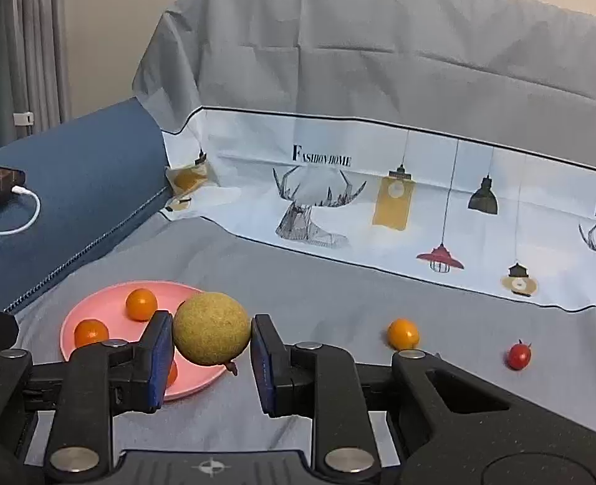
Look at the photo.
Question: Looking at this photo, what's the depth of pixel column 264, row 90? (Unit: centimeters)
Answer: 83.5 cm.

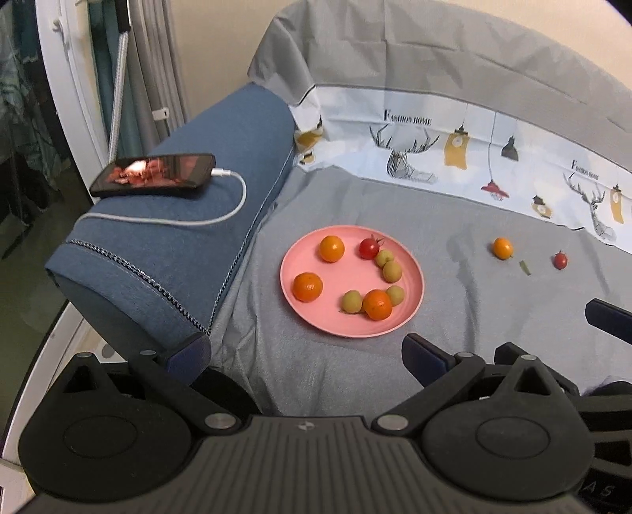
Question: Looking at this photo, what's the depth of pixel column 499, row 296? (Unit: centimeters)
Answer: 39.5 cm.

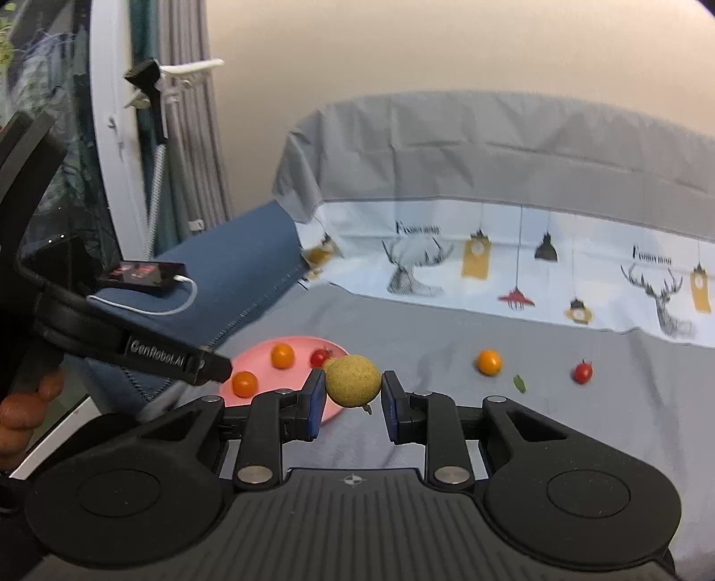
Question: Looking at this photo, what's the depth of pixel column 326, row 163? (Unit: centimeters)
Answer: 79.6 cm.

